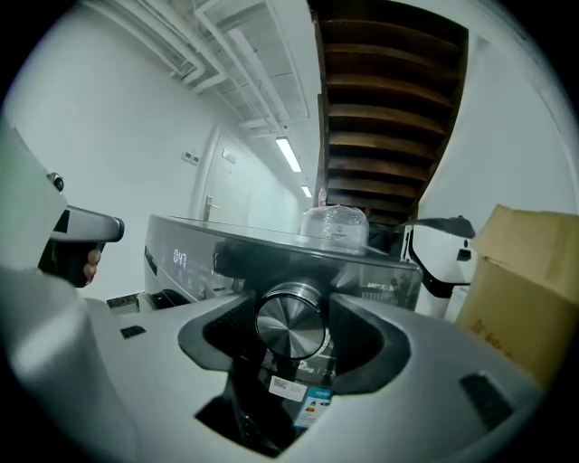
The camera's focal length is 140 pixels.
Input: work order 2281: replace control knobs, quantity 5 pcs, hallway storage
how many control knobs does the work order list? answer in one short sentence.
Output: it lists 5 pcs.
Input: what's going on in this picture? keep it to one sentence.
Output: a fisheye view from a gripper facing a shiny round metal knob on an appliance, with a white hallway, the underside of a wooden staircase and a cardboard box around it.
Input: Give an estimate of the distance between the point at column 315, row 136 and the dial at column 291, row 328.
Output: 9 feet
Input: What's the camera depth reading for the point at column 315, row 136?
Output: 7 feet
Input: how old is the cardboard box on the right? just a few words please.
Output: can't tell from the photo
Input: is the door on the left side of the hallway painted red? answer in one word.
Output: white
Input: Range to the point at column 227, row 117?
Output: 5 feet
